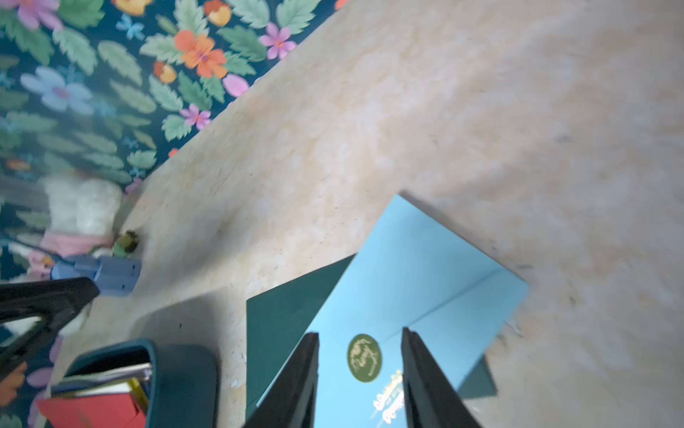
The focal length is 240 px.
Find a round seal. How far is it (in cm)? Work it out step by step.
Pixel: (364, 357)
Opposite edges: (347, 358), (382, 358)
Size in the image = 382 − 347 = 35 px
Real size ≈ 2.8 cm
Depth = focal length × real size / size in the image = 240 × 2.8 / 35 = 19.2 cm
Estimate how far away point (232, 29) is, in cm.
40.7
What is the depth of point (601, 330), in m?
0.126
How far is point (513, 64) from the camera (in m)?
0.199
